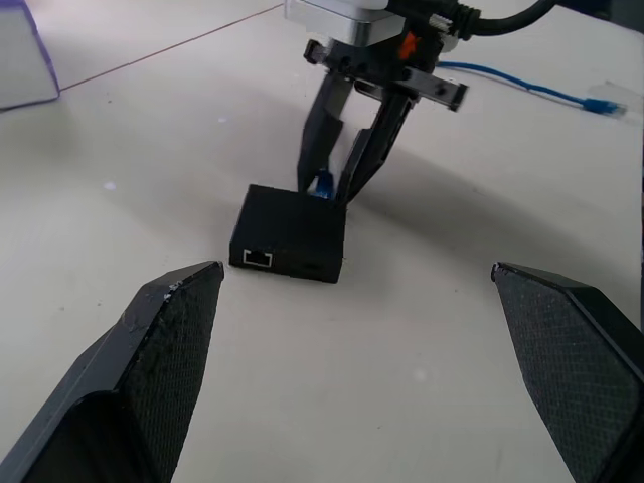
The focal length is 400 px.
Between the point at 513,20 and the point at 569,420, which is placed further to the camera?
the point at 513,20

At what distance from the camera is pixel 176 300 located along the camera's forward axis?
7.3 cm

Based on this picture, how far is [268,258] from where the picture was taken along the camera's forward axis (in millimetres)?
194

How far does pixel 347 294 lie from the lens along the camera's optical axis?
0.19m

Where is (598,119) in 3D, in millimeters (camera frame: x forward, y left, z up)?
(358, -253, 114)

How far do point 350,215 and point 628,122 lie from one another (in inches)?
12.41

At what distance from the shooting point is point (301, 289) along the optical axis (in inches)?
7.56

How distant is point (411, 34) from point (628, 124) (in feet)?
0.99

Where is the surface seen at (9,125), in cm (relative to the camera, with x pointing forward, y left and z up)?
(24.5, 19.5, 7.4)

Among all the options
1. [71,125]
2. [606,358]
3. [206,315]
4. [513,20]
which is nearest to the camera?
[606,358]

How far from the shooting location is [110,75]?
296mm

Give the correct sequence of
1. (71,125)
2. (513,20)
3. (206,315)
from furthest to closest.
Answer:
1. (71,125)
2. (513,20)
3. (206,315)

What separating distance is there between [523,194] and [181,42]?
12.12 inches

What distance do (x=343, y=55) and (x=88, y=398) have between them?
7.19 inches

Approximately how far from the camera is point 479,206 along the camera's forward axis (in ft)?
0.82

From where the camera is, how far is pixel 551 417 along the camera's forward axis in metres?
0.08

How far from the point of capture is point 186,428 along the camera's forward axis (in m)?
0.07

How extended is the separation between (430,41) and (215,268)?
154mm

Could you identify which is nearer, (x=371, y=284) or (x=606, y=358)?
(x=606, y=358)

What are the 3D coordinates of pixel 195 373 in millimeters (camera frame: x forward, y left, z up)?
(81, 26, -27)

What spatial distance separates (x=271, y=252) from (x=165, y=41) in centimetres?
26.1

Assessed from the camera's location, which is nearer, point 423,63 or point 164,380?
point 164,380

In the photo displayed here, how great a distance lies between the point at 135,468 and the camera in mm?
61
